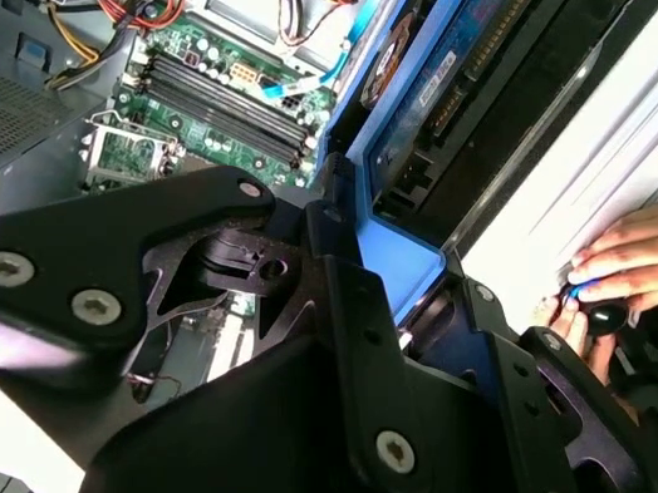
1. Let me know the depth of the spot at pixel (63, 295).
around 2.6 inches
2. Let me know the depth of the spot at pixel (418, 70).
around 5.8 inches
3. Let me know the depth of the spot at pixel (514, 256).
around 19.1 inches
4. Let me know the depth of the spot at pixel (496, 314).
around 4.8 inches
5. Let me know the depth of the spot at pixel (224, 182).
around 4.3 inches
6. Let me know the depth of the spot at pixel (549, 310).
around 19.2 inches
